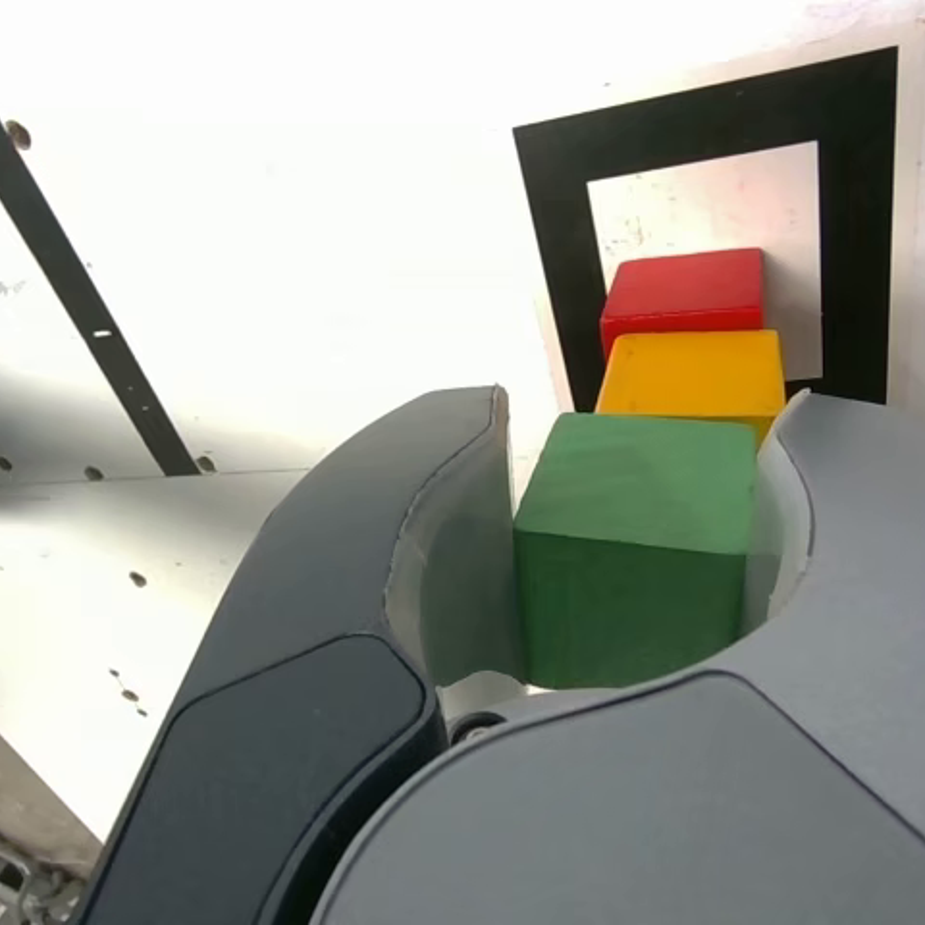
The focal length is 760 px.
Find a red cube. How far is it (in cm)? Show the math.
Pixel: (690, 290)
Opposite edges: (604, 310), (762, 283)
Span in pixels = sqrt((762 - 604)^2 + (310 - 283)^2) = 160 px
Physical span: about 4.1 cm
Distance = focal length * physical span / span in pixels = 760 * 4.1 / 160 = 19.5 cm
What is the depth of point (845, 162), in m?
0.20
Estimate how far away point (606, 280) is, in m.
0.23
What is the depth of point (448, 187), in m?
0.22
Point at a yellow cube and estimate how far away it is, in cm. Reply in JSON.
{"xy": [725, 374], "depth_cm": 17.0}
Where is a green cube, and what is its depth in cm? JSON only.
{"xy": [596, 550], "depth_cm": 11.6}
